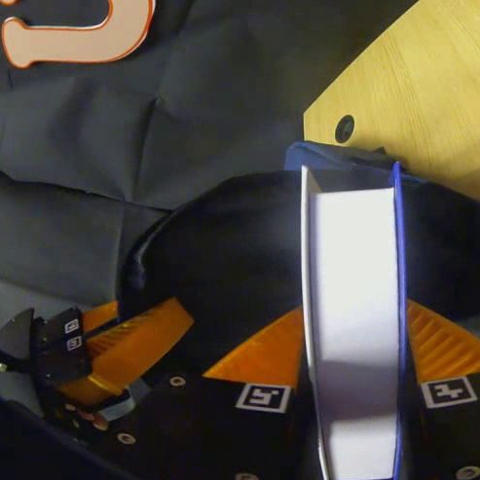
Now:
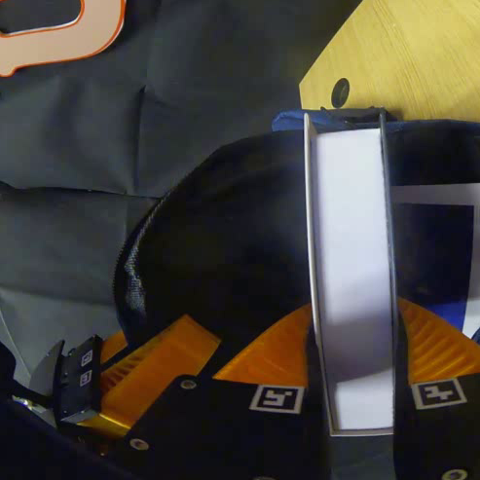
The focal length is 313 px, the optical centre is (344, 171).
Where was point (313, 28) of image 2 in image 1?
[325, 62]
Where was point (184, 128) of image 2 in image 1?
[188, 143]
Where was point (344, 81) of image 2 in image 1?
[349, 117]
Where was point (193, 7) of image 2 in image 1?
[217, 29]
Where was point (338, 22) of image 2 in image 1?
[349, 58]
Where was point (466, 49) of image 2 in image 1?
[469, 101]
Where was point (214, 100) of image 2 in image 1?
[221, 120]
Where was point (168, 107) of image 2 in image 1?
[176, 121]
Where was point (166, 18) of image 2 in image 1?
[189, 37]
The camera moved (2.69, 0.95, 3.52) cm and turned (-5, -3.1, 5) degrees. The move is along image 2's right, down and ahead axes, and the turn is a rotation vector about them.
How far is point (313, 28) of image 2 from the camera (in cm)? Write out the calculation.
In image 1: (325, 62)
Lens distortion: too large to triangulate
Depth ≈ 50.4 cm
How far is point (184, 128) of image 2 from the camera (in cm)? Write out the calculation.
In image 1: (188, 143)
Lens distortion: too large to triangulate
Depth ≈ 64.3 cm
